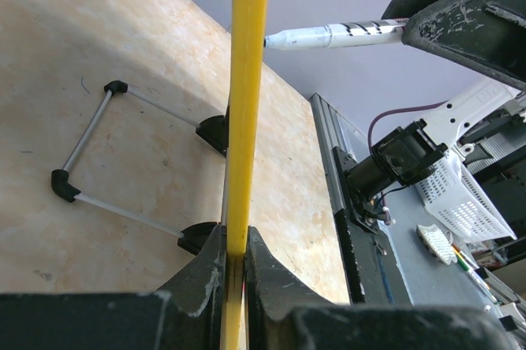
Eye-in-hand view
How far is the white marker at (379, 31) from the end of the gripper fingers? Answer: ~0.109 metres
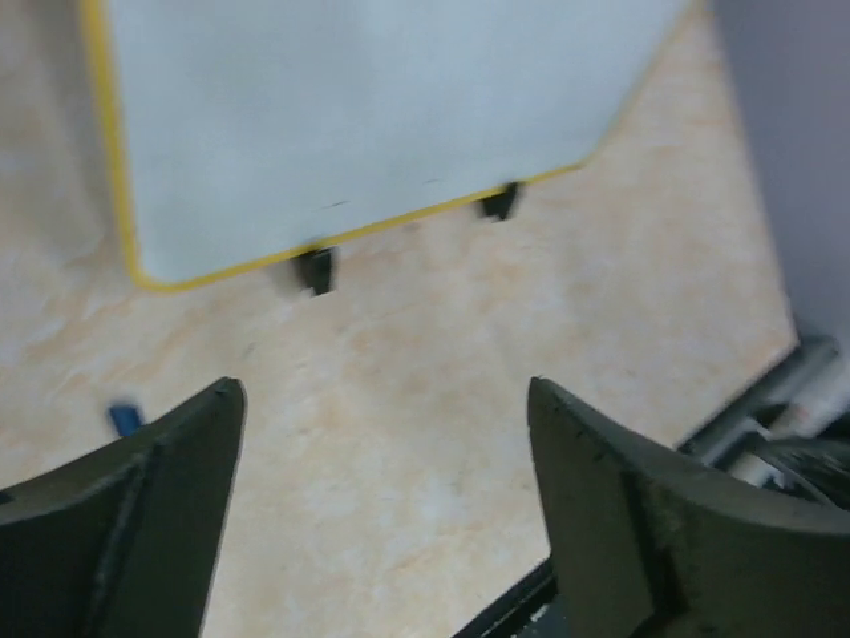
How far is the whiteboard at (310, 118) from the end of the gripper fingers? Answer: ~0.146 metres
